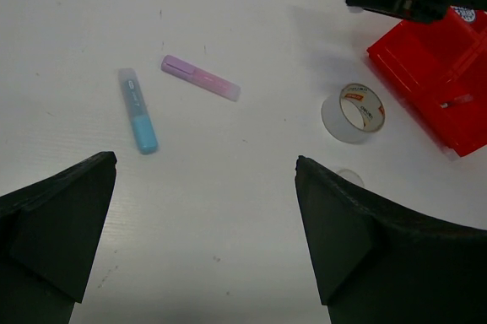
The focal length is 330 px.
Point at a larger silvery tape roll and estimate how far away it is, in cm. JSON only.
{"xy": [341, 125], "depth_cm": 48.9}
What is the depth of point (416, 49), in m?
0.657
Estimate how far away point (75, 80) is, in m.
0.425
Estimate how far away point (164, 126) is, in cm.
43.8
